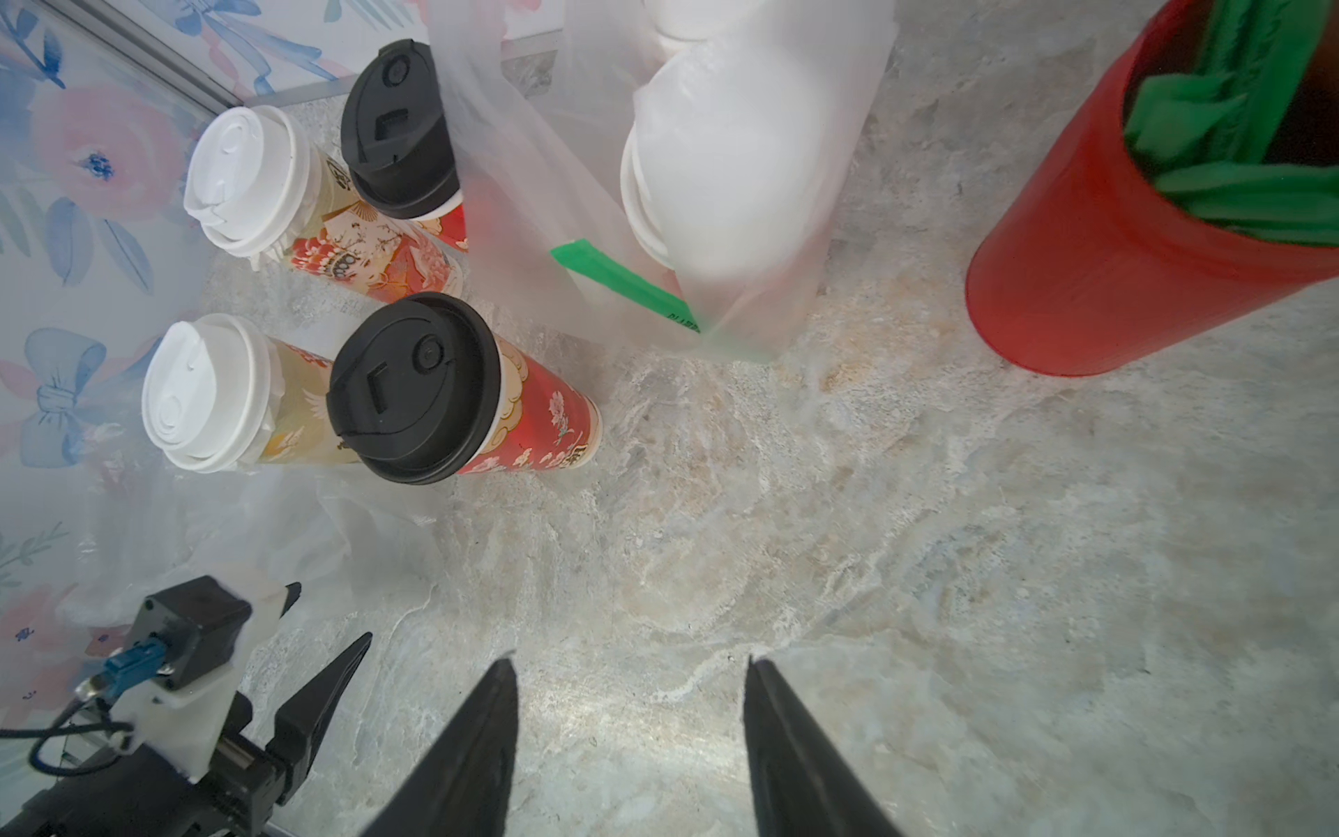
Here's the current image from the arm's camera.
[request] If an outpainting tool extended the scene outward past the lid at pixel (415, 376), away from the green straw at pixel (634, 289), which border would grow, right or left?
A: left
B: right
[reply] A
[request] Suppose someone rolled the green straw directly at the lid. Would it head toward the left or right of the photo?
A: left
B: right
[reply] A
